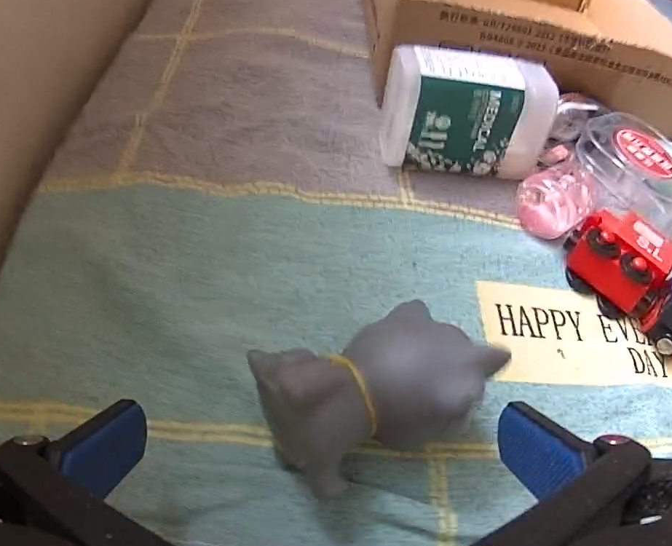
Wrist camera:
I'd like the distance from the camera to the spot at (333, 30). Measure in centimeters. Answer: 37.2 cm
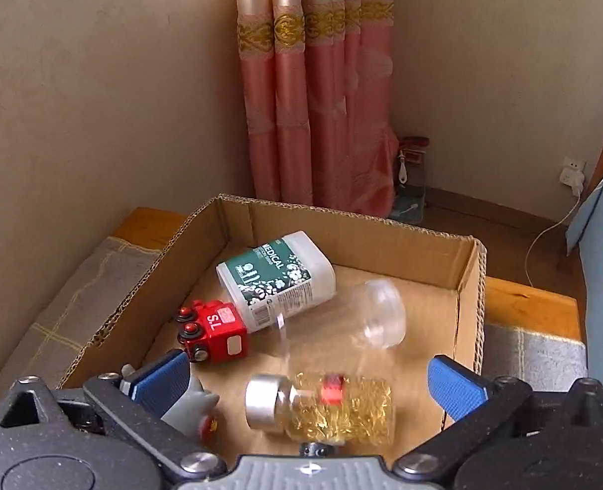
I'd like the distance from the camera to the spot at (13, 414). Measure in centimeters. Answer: 6.3 cm
